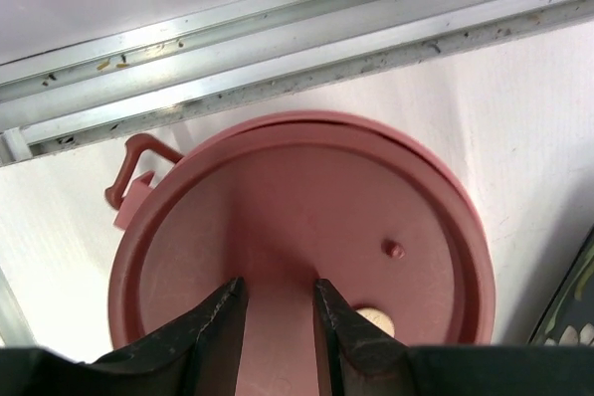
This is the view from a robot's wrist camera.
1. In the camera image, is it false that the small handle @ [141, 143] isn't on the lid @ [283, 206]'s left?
yes
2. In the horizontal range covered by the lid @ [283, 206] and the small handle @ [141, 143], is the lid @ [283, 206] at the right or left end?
right
